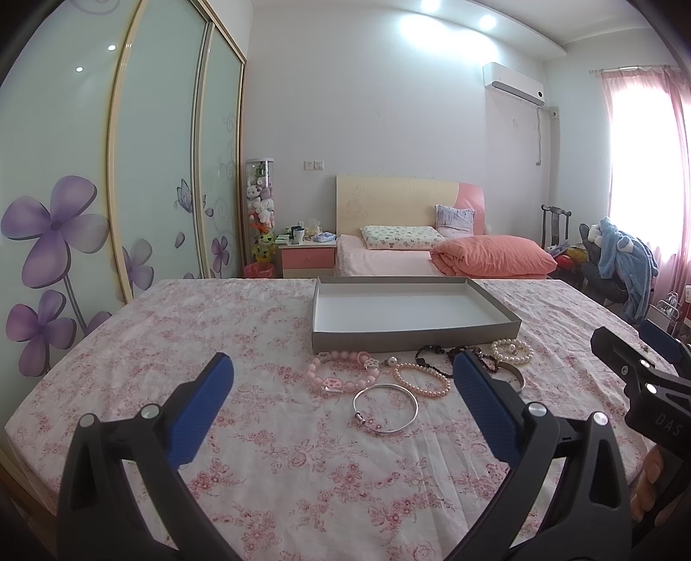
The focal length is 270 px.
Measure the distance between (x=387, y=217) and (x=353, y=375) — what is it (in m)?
2.187

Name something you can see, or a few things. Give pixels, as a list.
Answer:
- thin silver bangle (385, 408)
- chunky pink bead bracelet (341, 373)

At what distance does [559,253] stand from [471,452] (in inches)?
101.45

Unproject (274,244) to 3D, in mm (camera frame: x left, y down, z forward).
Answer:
(562, -303, 2079)

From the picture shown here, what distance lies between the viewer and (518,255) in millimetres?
1270

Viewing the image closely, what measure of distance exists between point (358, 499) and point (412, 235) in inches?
80.42

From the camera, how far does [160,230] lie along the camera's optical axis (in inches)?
41.97

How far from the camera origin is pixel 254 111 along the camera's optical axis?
77.79 inches

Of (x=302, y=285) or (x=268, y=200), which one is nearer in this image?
(x=302, y=285)

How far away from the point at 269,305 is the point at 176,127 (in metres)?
1.319

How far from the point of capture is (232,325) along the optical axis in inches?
15.92

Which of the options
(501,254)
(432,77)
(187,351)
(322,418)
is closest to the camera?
(322,418)

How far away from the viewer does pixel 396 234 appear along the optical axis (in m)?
2.076

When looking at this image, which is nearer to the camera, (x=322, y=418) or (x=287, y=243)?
(x=322, y=418)

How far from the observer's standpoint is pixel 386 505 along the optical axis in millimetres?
149

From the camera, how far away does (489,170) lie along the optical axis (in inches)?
91.15

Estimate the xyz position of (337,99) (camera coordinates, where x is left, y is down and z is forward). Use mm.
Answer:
(65, -1663, 2005)

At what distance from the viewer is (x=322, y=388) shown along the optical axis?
0.280 meters
